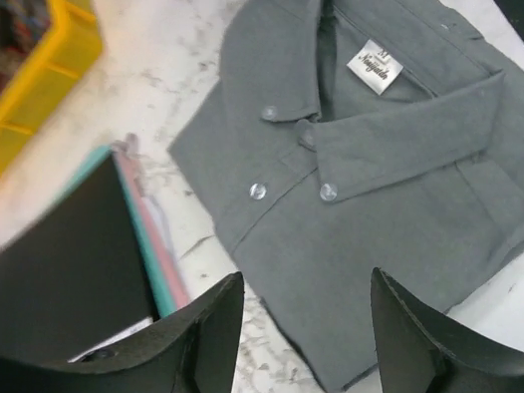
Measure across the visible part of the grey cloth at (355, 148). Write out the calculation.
Physical size ≈ 22.9 cm
Edge pixels: (226, 248), (491, 46)
Apparent size = √((491 - 226)² + (248 - 46)²) = 333 px
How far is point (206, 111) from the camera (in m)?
0.35
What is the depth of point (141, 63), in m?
0.44
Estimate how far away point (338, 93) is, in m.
0.27
